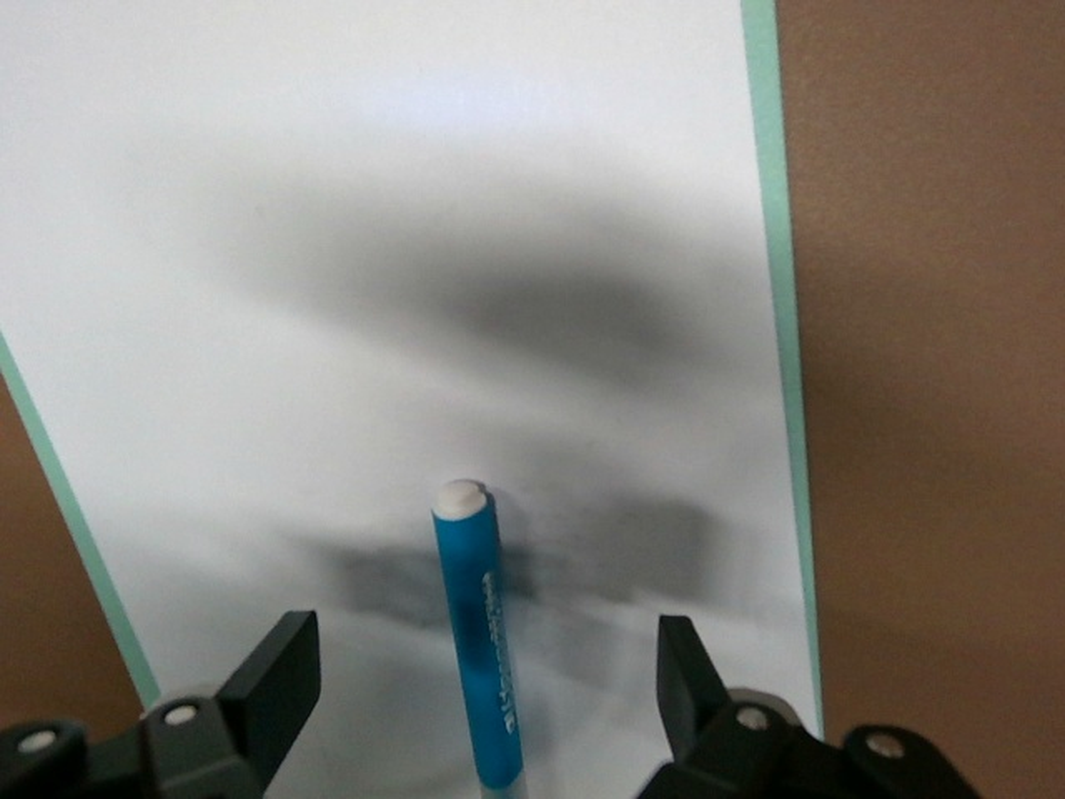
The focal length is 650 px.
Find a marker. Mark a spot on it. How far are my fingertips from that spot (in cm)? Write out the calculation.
Where the fingertips would meet: at (494, 637), depth ≈ 16.4 cm
Marker: at (475, 651), depth ≈ 18.6 cm
Ahead = object depth - fingertip depth = 18.6 - 16.4 = 2.2 cm
Right of the fingertips ≈ -0.7 cm
Down from the fingertips ≈ 1.2 cm
Distance = sqrt(ahead^2 + right^2 + down^2) = sqrt(2.2^2 + (-0.7)^2 + 1.2^2) = 2.6 cm
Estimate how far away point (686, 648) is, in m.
0.132
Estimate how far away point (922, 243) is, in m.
0.158
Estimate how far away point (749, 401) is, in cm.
17.1
